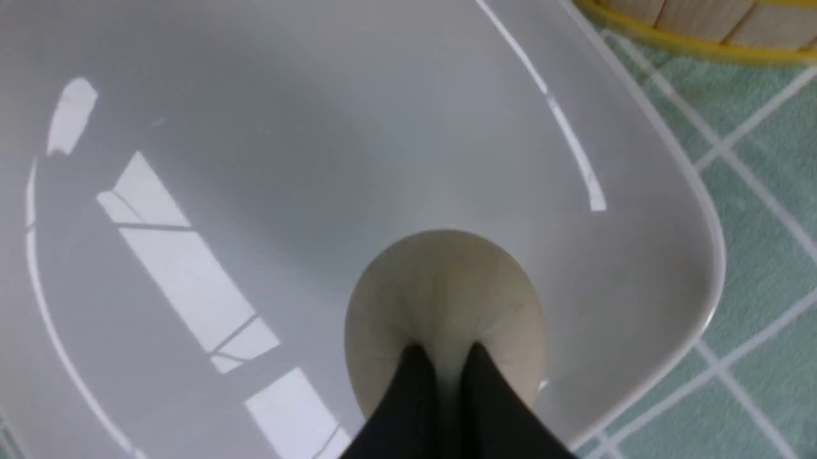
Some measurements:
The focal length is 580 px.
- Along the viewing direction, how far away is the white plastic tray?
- The white plastic tray sits 8.5 inches from the camera.
